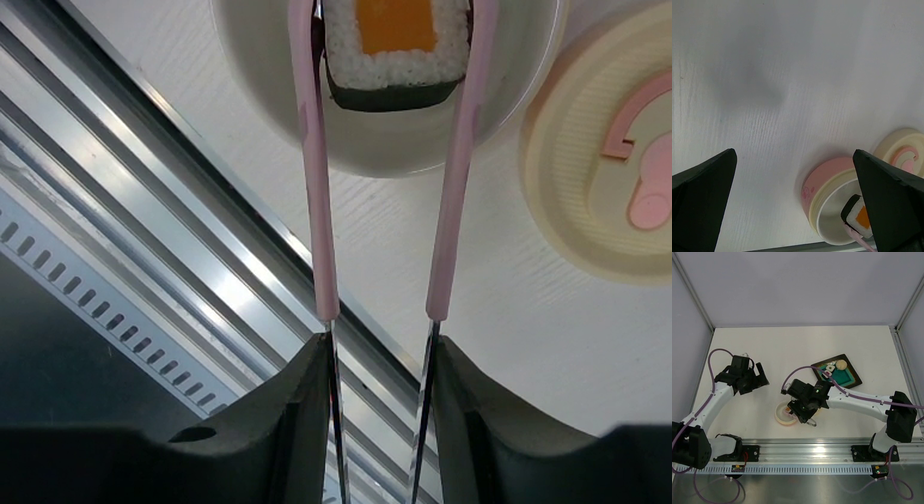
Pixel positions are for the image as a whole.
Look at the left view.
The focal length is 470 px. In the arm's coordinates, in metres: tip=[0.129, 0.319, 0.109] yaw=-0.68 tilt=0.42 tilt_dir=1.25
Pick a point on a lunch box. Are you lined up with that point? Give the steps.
Lunch box: pixel (514, 61)
Spot straight below the gripper: (414, 229)
Offset right in the picture ≈ 0.039 m
Offset up in the picture ≈ 0.079 m
Picture right, in the arm's axes = (cos(yaw), sin(yaw)) = (cos(-0.68), sin(-0.68)) = (0.778, -0.629)
Picture up, in the arm's axes = (-sin(yaw), cos(yaw)) = (0.629, 0.778)
Move = offset right × picture right + offset up × picture up = 0.039 × (0.778, -0.629) + 0.079 × (0.629, 0.778) = (0.080, 0.037) m
New position = tip + move = (0.129, 0.319) + (0.080, 0.037) = (0.209, 0.356) m
Distance to move = √(0.080² + 0.037²) = 0.088 m
Lined up (within 0.02 m)? 0.088 ≥ 0.02, so no
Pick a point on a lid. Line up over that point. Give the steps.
Lid: pixel (670, 169)
Spot straight below the gripper: (414, 229)
Offset right in the picture ≈ 0.106 m
Offset up in the picture ≈ 0.038 m
Picture right, in the arm's axes = (cos(yaw), sin(yaw)) = (cos(-0.68), sin(-0.68)) = (0.778, -0.629)
Picture up, in the arm's axes = (-sin(yaw), cos(yaw)) = (0.629, 0.778)
Move = offset right × picture right + offset up × picture up = 0.106 × (0.778, -0.629) + 0.038 × (0.629, 0.778) = (0.106, -0.037) m
New position = tip + move = (0.129, 0.319) + (0.106, -0.037) = (0.235, 0.282) m
Distance to move = √(0.106² + (-0.037)²) = 0.112 m
Lined up before the move (within 0.02 m)? 0.112 ≥ 0.02, so no
